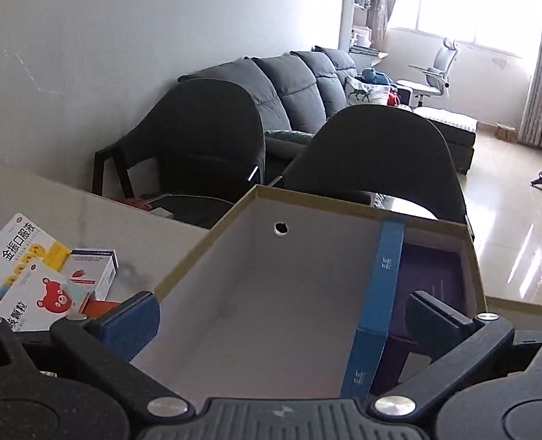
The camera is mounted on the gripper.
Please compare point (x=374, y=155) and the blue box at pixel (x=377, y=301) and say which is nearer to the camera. The blue box at pixel (x=377, y=301).
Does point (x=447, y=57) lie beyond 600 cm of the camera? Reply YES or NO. NO.
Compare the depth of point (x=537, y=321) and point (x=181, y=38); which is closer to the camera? Point (x=537, y=321).
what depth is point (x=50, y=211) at Roughly 57.1 cm.
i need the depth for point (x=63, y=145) Roughly 97.4 cm.
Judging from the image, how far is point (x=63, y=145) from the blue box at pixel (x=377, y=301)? Roughly 99.8 cm.
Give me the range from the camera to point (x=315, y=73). Roughly 238.5 cm.
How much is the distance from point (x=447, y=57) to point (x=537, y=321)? Roughly 410.9 cm.
